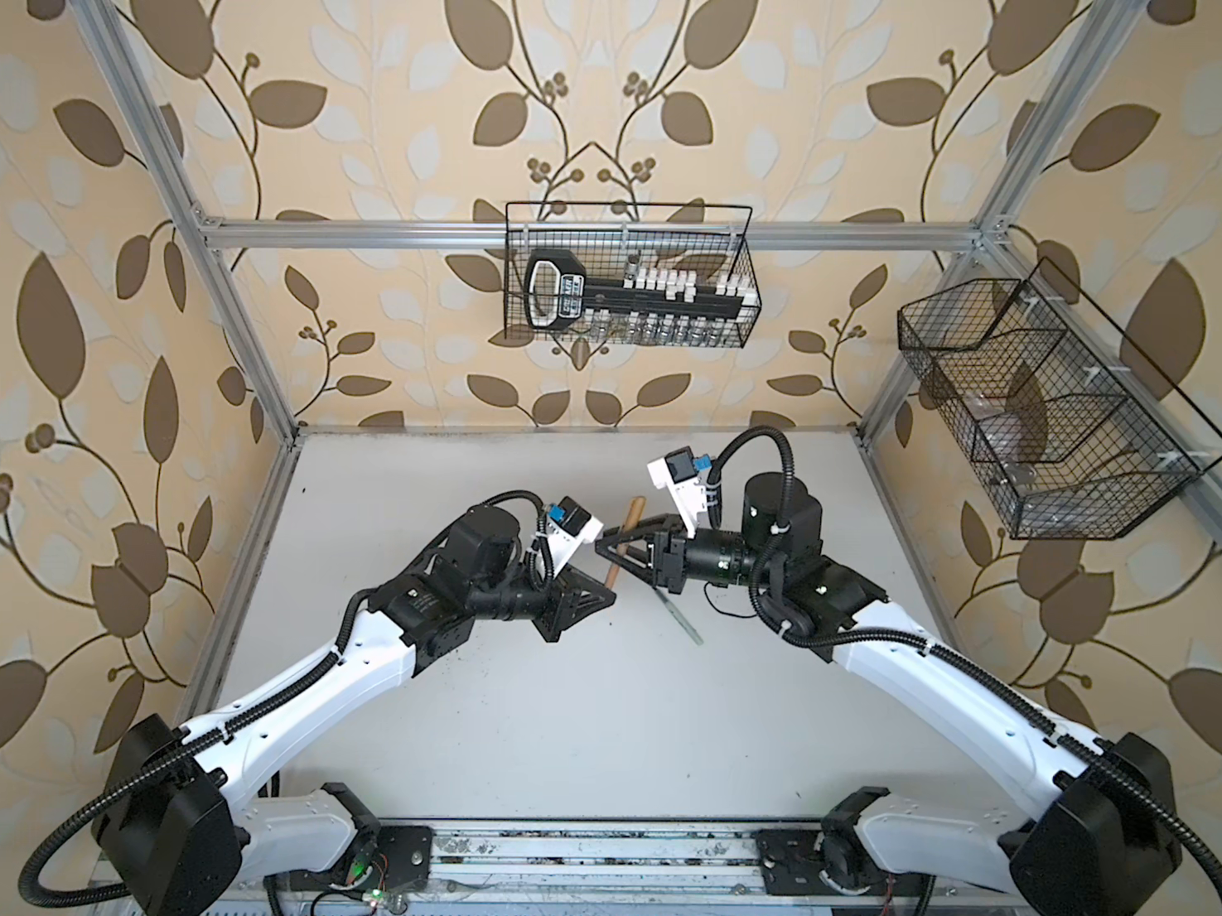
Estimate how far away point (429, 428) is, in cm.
125.3
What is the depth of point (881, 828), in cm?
62.3
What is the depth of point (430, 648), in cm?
55.5
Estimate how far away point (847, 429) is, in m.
1.245
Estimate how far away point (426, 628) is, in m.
0.544
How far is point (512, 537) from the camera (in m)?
0.589
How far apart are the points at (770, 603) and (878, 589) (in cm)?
9.6
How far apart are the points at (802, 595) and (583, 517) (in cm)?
22.5
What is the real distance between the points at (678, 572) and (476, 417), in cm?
71.4
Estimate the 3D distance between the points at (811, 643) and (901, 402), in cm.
81.4
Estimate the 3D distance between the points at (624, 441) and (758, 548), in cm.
65.7
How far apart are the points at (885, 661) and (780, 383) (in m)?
0.768
